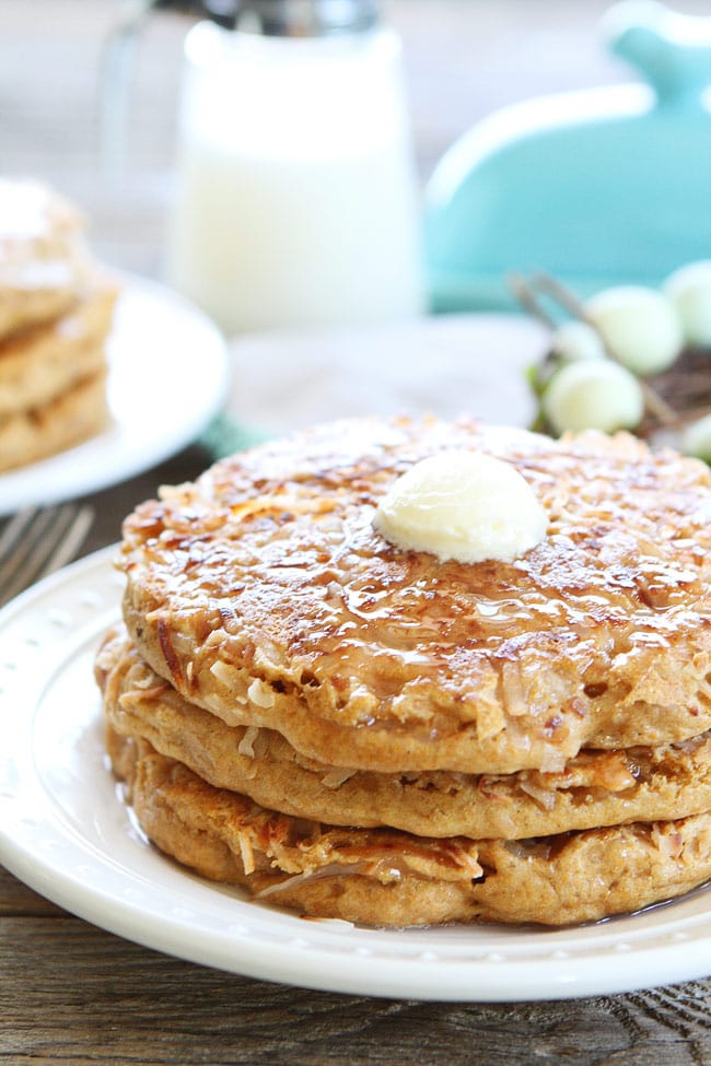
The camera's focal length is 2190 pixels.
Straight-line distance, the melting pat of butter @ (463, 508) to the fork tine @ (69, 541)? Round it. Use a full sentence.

Measured point to point, the melting pat of butter @ (463, 508) and the fork tine @ (69, 541) are 0.17 meters apart.

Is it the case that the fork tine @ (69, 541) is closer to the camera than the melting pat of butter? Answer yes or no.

no

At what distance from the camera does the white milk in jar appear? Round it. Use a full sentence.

The depth of the white milk in jar is 0.71 meters.

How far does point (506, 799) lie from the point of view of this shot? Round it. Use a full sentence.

Judging by eye, point (506, 799) is 0.39 meters from the camera.

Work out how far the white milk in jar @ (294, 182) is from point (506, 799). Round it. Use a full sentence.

The estimated distance from point (506, 799) to the white milk in jar @ (294, 182) is 0.35 meters.

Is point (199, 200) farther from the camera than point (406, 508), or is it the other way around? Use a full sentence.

Of point (199, 200) and point (406, 508), the one with the larger depth is point (199, 200).

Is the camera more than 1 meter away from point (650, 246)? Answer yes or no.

no

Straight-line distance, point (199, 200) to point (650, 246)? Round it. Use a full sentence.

The real-world distance between point (199, 200) and point (650, 246) is approximately 0.15 meters.

